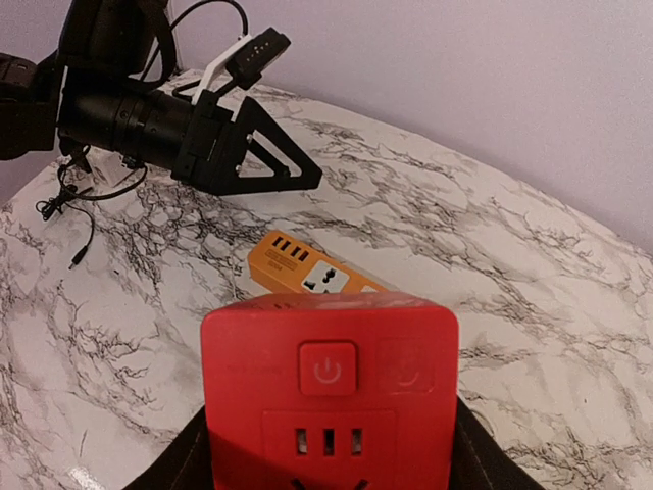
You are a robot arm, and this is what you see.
> hey which is further back, the spot at [521, 405] or the spot at [245, 339]
The spot at [521, 405]
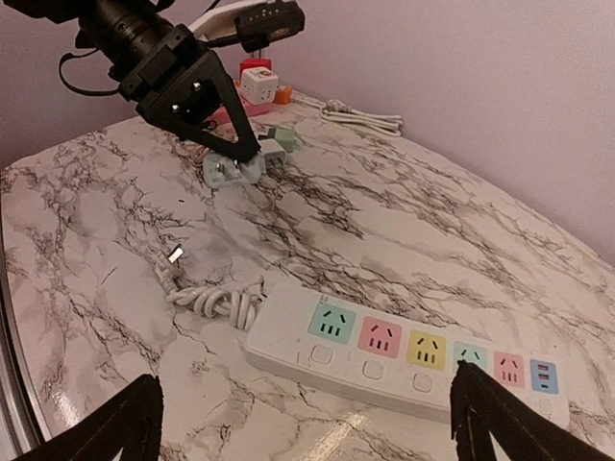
> hey which is further back, the spot at [351, 254] or the spot at [557, 383]
The spot at [351, 254]
